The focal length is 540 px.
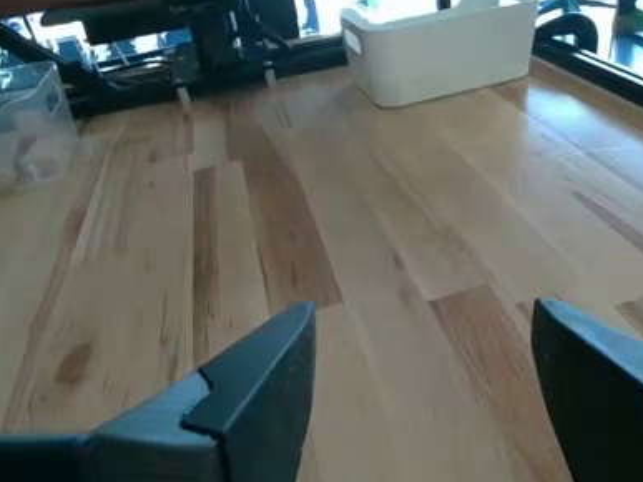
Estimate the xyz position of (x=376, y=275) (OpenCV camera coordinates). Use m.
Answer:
(0.035, 0.021, 0.336)

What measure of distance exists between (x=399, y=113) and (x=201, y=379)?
0.50 meters

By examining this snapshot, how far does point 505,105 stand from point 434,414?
0.37 metres

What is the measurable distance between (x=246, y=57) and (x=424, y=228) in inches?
16.84

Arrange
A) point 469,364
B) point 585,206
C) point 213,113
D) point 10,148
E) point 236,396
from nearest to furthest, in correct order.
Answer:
point 236,396 → point 469,364 → point 585,206 → point 10,148 → point 213,113

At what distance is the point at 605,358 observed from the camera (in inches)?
2.90

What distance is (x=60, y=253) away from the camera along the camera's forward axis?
1.380ft

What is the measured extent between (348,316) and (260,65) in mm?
452

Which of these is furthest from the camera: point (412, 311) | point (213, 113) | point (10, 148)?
point (213, 113)

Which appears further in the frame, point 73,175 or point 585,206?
point 73,175

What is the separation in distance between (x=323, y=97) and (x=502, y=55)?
202mm

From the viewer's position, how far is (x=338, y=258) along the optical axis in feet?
1.17

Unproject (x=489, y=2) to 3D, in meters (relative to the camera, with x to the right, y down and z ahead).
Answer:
(0.203, -0.288, 0.624)

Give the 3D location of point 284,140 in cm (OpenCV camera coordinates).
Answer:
(-3.4, -9.8, 53.1)

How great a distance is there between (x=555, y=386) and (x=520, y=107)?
1.552ft

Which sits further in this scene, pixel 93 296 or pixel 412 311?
pixel 93 296

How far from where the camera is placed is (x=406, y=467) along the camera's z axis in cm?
22.6

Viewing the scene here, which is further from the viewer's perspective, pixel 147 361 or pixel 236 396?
pixel 147 361

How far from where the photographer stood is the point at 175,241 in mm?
407

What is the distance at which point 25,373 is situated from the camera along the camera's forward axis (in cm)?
31.8

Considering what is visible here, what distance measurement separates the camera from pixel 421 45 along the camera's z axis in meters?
0.52

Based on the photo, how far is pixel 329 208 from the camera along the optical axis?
0.41 m

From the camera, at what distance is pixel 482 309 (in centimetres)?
29.4
